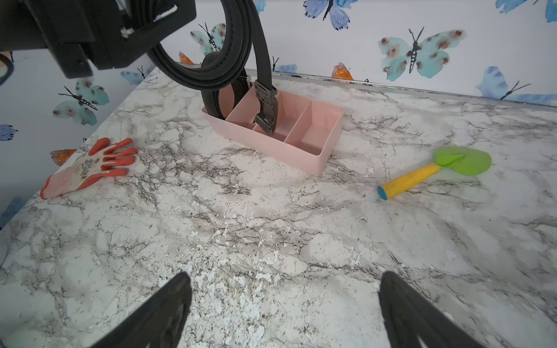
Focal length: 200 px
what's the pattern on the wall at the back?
it's covered in butterflies, many of them blue or teal with some orange ones.

Need the farther of point column 473, row 29 and point column 348, row 54 from the camera.
point column 348, row 54

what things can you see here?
a coiled belt, compartment box, glove, toy shovel and gripper

What is the distance between the camera and the point near column 316, row 141 (cm)?
42.5 centimeters

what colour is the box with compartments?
light pink

